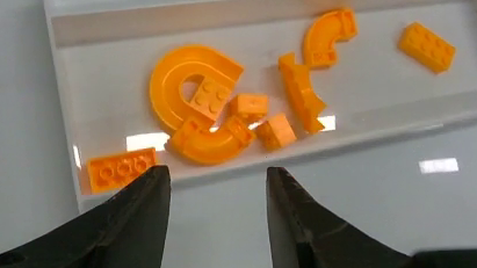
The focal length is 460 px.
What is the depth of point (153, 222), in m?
0.120
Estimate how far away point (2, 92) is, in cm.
21.4
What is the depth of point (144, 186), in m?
0.122
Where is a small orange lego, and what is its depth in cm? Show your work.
Pixel: (111, 172)
Opposite edges: (90, 177), (156, 163)
Span in the image = sqrt((156 - 90)^2 + (177 - 163)^2) = 67 px
Real span ≈ 3.0 cm
Distance from the camera = focal length * real span / span in the image = 460 * 3.0 / 67 = 20.6 cm
